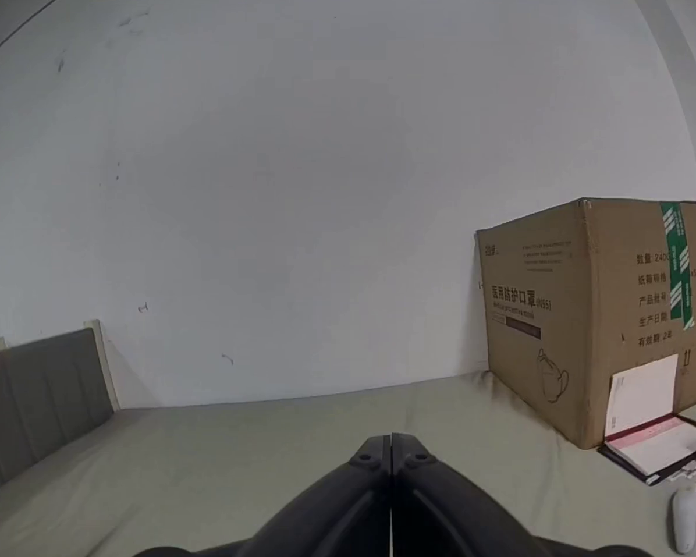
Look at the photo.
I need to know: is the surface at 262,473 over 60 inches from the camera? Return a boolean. false
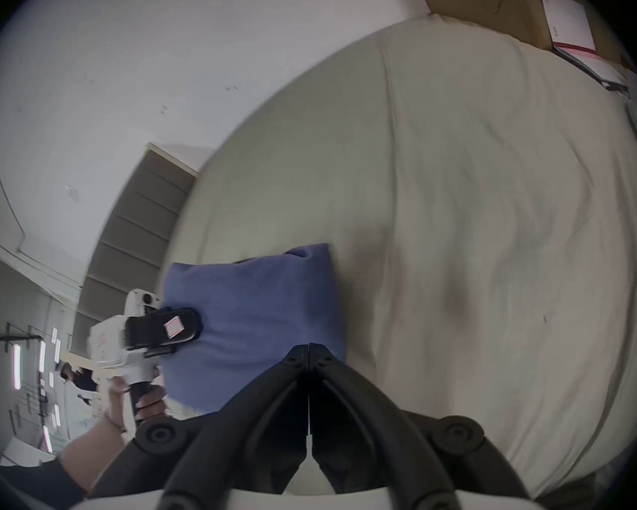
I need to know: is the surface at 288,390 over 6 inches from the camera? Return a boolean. false
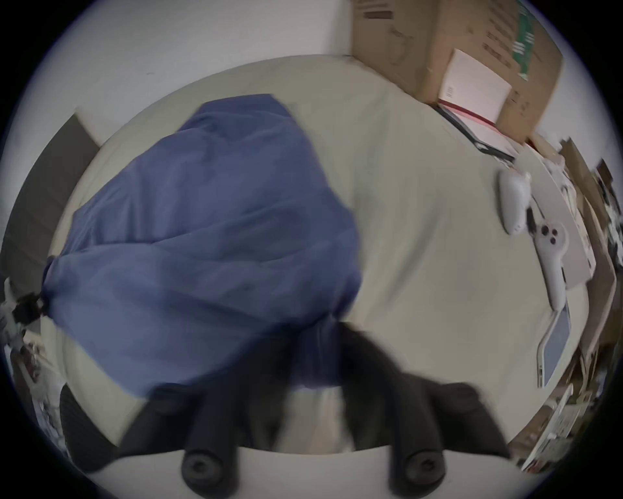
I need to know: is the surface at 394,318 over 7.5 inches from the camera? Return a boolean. false
